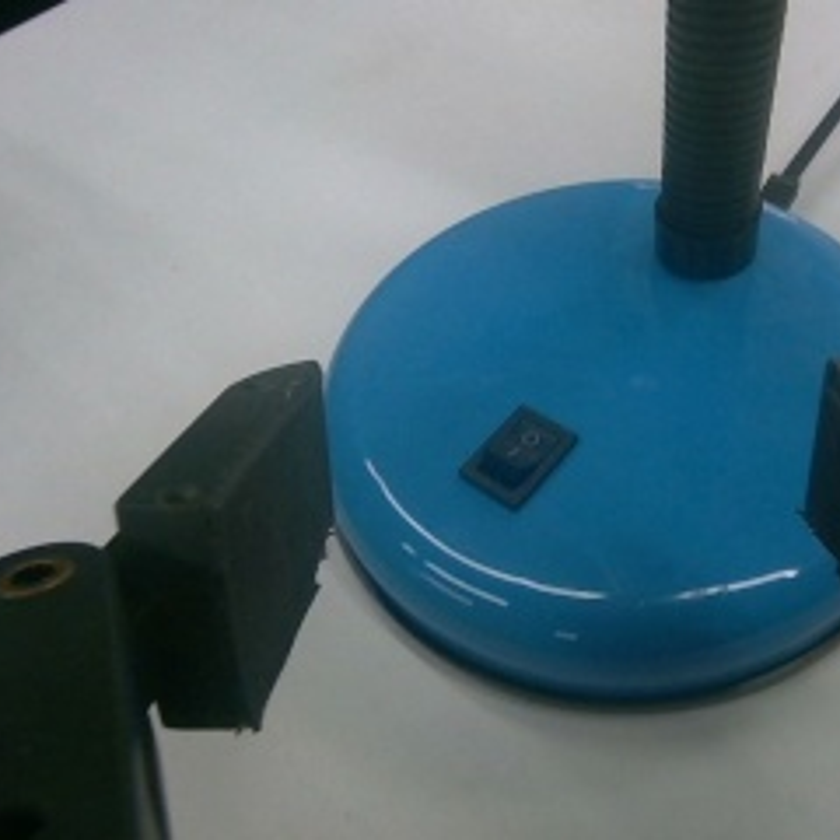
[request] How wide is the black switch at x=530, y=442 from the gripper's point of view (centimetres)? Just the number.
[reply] 1.9
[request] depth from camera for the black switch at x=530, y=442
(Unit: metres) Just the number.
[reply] 0.157
